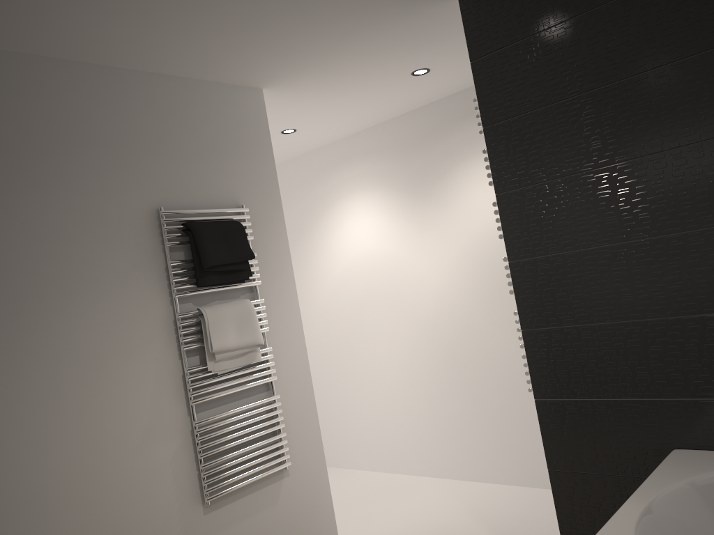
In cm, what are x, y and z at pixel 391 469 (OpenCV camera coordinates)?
(26, 166, 459)

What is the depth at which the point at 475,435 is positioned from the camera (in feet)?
13.4

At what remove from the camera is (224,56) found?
277 centimetres

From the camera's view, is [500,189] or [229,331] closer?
[500,189]

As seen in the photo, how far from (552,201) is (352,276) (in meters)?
2.51

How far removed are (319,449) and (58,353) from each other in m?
1.40

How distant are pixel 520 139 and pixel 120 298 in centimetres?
173

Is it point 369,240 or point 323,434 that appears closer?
point 369,240

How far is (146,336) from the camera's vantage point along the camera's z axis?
101 inches

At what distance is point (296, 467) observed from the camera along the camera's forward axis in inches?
119

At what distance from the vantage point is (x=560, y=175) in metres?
2.33

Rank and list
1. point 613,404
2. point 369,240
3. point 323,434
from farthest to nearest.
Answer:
point 323,434, point 369,240, point 613,404

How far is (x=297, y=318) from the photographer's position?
3.18 m

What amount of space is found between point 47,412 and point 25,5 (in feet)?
4.65

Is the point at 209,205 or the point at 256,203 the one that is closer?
the point at 209,205

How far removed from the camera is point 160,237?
269 cm

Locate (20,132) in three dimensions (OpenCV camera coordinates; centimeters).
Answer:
(-127, -43, 233)

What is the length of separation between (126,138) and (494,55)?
1.58 metres

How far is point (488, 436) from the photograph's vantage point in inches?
158

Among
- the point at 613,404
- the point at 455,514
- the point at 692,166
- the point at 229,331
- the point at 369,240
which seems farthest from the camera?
the point at 369,240

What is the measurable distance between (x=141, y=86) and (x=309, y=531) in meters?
2.24

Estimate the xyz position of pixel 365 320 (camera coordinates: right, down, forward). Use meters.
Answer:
(0.06, 0.55, 4.66)

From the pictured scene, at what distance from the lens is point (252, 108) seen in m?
3.20
